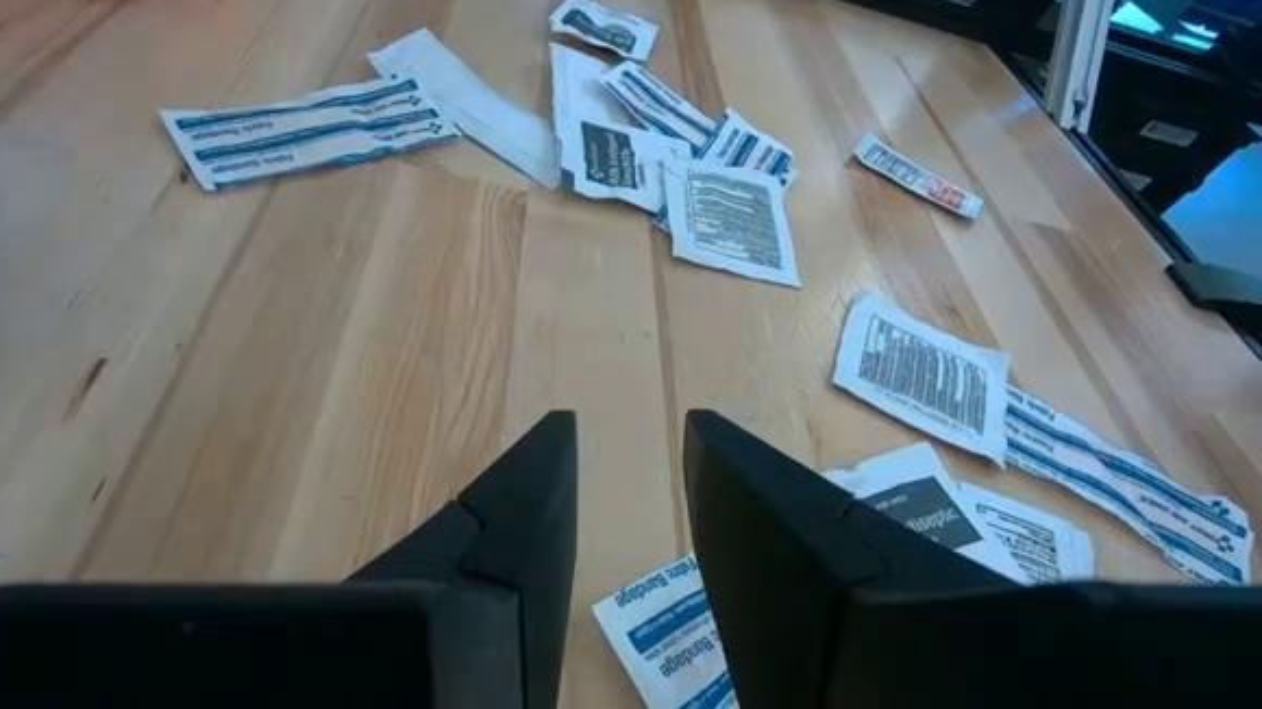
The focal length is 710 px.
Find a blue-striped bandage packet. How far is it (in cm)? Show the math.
Location: (355, 122)
Edge pixels: (182, 152), (440, 114)
Size in pixels = √((440 - 182)² + (152 - 114)²) = 261 px
Real size ≈ 8.6 cm
Depth = focal length · real size / size in pixels = 710 · 8.6 / 261 = 23.4 cm
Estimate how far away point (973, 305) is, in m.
0.27
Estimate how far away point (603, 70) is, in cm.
30.6
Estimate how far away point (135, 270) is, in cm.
17.8
